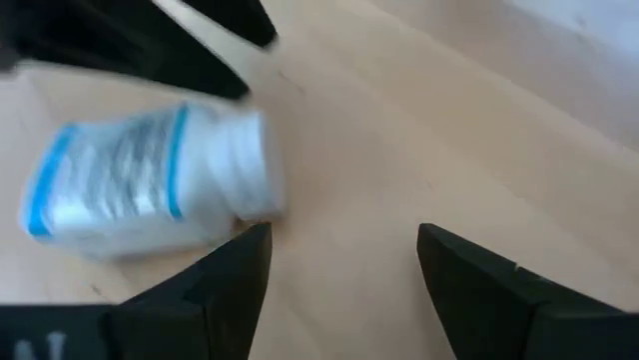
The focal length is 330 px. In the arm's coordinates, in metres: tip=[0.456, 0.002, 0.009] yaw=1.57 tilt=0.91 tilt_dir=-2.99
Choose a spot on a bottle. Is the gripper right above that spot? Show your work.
Bottle: pixel (150, 190)
Where the gripper would land: (353, 253)
Offset right in the picture ≈ -0.060 m
Offset up in the picture ≈ 0.011 m
Picture right, in the arm's axes = (cos(yaw), sin(yaw)) = (cos(1.57), sin(1.57)) = (0.001, 1.000)
Picture up, in the arm's axes = (-sin(yaw), cos(yaw)) = (-1.000, 0.001)
Move = offset right × picture right + offset up × picture up = -0.060 × (0.001, 1.000) + 0.011 × (-1.000, 0.001) = (-0.011, -0.060) m
Target = tip + move = (0.456, 0.002) + (-0.011, -0.060) = (0.445, -0.058) m
Distance to move = √((-0.011)² + (-0.060)²) = 0.061 m
Lined up (within 0.02 m)? 0.061 ≥ 0.02, so no
